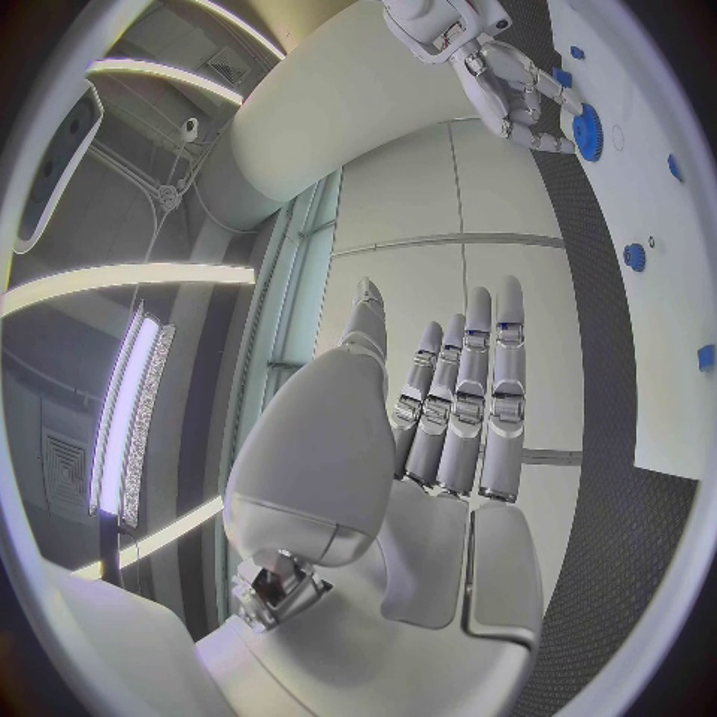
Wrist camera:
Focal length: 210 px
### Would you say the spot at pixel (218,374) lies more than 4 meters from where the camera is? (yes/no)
no

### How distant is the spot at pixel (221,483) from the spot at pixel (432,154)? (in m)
2.65 meters

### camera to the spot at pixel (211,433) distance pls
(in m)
1.59 meters

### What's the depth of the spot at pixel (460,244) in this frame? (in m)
0.88 meters

